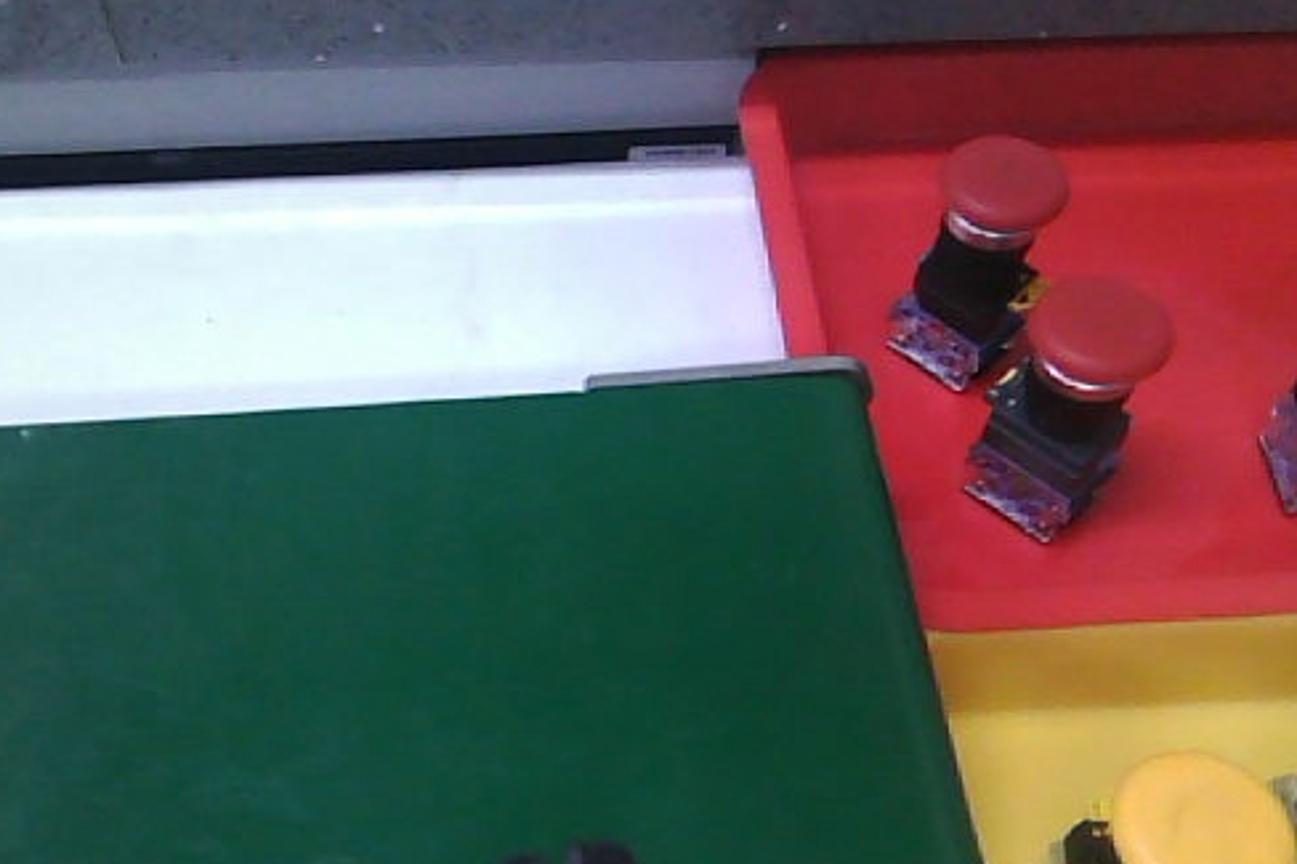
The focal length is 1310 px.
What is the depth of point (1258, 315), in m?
0.46
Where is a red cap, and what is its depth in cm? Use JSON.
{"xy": [1005, 187], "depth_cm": 38.7}
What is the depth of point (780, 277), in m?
0.43
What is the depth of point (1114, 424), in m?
0.38
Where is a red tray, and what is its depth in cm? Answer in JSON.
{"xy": [1237, 163], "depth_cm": 49.8}
